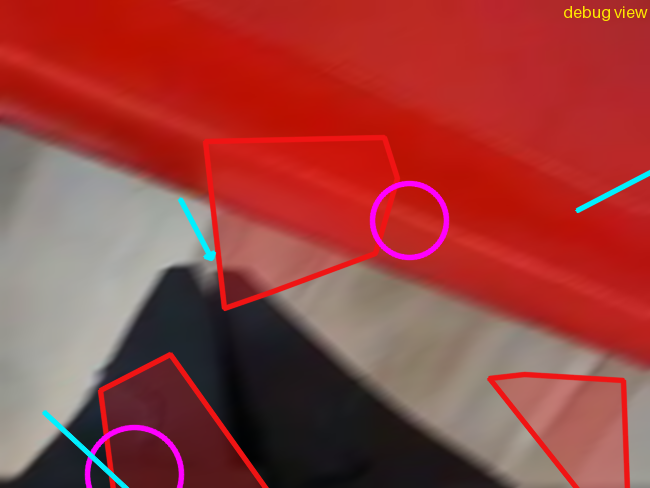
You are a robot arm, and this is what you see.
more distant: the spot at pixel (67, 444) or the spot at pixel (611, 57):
spot at pixel (611, 57)
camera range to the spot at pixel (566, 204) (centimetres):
16.6
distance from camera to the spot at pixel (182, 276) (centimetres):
10.3
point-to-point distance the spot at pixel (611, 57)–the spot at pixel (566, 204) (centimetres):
2.7
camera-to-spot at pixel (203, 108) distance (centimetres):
12.6
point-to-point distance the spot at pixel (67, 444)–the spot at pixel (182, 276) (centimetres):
4.1
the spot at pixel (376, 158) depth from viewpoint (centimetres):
14.5
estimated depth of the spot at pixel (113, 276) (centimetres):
14.8
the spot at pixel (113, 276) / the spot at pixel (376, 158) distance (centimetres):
4.9
